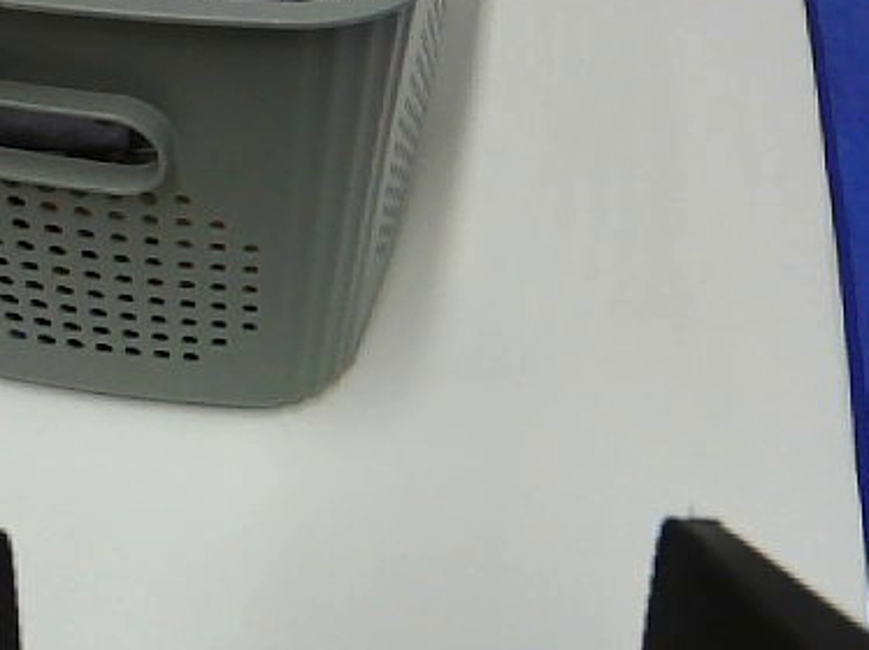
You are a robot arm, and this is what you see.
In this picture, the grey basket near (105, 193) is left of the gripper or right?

Left

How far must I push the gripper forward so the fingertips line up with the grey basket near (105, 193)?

0.221 meters

